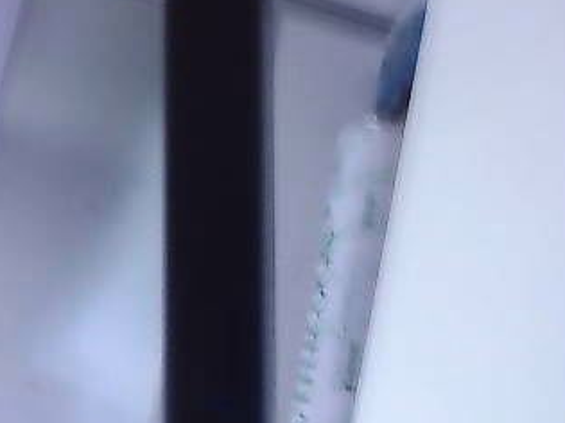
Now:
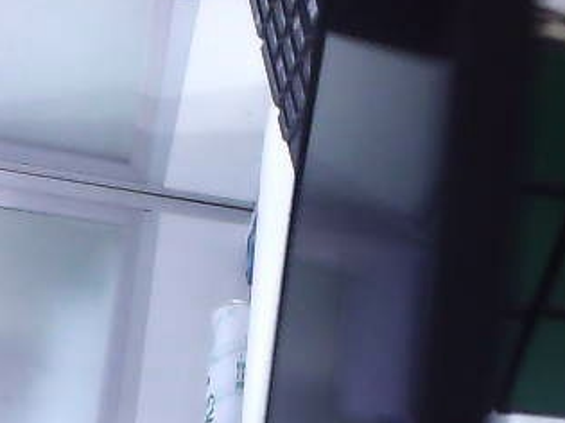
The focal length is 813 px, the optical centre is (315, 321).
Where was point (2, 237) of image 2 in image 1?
[101, 22]
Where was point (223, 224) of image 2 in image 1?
[353, 42]
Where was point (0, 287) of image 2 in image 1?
[94, 81]
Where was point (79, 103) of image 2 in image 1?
out of view
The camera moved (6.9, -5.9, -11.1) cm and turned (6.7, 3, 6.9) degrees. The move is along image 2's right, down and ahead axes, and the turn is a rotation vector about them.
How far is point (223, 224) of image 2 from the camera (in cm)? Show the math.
Match in image 1: (353, 42)
Lens distortion: small
Without the rotation = (353, 42) rotated by (-6.7, -3, -6.9) degrees = (283, 145)
Shift in y = 145 - 224 = -79 px
Pixels from centre = 145 - 321 = -176 px
Depth = (focal length * move down - pixels from centre * move ahead) / shift = (813 * (-5.9) - (-176) * (-11.1)) / (-79) = (-4796.7 - 1953.6) / (-79) = -6750.3 / (-79) = 85.4 cm
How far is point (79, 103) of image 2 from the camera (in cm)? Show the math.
Match in image 1: out of view, so can't triangulate
Depth ≈ 71.0 cm
